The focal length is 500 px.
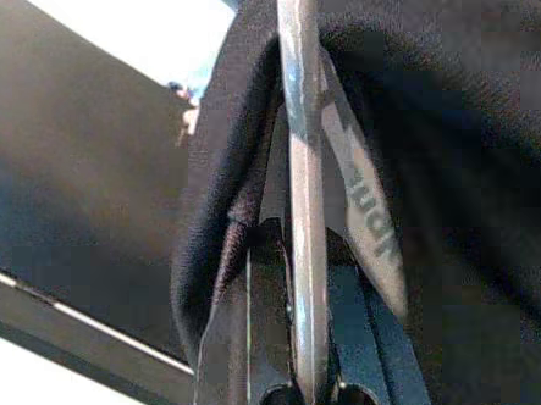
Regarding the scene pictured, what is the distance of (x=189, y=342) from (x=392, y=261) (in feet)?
0.158

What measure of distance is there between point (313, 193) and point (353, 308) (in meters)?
0.019

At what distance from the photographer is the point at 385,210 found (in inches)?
4.49

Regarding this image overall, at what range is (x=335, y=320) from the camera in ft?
0.245

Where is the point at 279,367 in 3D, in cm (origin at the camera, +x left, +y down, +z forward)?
(-0.1, 2.2, 6.8)

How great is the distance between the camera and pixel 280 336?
0.237 ft

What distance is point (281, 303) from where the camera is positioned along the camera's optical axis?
0.253 feet

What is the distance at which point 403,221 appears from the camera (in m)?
0.128

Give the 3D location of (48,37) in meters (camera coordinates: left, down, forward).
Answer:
(0.435, -0.323, 0.924)

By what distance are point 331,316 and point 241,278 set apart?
0.062ft

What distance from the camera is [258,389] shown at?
2.57 inches

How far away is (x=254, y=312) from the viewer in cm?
7.6

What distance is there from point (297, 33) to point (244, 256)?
42 millimetres

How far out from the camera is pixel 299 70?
6.5 cm

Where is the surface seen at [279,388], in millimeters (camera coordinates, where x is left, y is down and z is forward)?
(-1, 24, 67)

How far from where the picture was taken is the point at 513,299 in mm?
140

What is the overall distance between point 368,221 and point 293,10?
6.2 centimetres

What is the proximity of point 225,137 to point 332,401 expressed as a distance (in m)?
0.047
